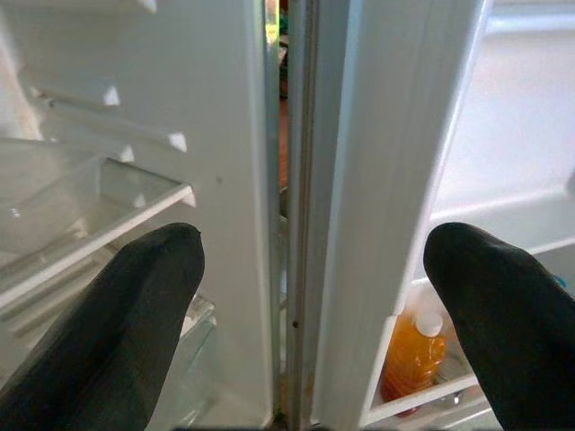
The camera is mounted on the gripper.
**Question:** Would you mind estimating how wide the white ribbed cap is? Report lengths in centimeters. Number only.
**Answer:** 3.0

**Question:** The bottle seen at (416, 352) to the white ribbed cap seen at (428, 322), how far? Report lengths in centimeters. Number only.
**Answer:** 4.4

